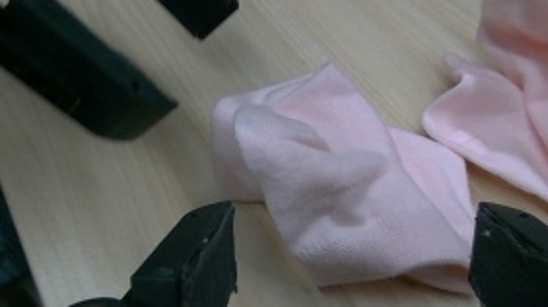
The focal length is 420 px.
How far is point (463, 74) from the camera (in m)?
0.188
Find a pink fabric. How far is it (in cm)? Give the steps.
Position in the image: (360, 185)
Edges: (298, 257), (392, 129)
Span in pixels = √((392 - 298)² + (257 - 129)²) = 159 px
Actual span ≈ 5.1 cm
Depth = focal length × actual span / span in pixels = 420 × 5.1 / 159 = 13.5 cm
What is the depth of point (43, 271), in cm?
14.3
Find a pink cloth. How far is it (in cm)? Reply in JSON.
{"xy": [537, 119], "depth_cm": 17.7}
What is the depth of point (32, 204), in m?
0.155
